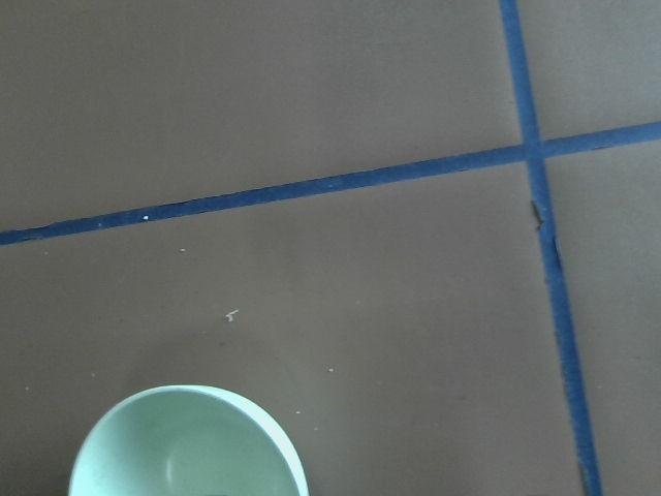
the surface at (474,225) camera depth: 28.7 cm
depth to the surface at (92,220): 33.5 cm
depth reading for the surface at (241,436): 29.8 cm
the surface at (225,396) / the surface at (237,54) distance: 22.0 cm
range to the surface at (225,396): 26.2 cm
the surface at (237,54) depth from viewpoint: 32.2 cm
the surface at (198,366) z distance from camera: 31.5 cm
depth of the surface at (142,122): 33.2 cm
